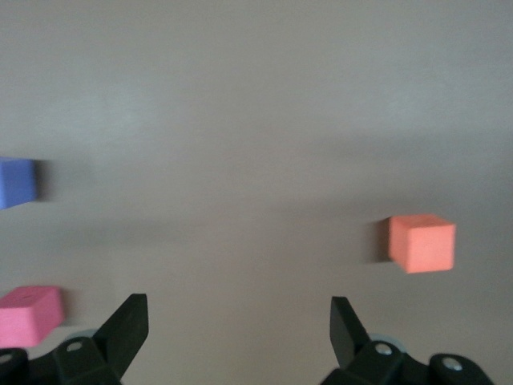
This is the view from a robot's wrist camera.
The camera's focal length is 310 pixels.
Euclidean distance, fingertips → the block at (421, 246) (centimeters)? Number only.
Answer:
32.9
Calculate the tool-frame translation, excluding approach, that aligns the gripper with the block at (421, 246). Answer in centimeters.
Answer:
right by 22.3 and down by 2.5
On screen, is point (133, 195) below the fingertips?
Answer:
no
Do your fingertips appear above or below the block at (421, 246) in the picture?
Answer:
below
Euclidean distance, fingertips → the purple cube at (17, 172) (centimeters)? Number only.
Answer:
40.1
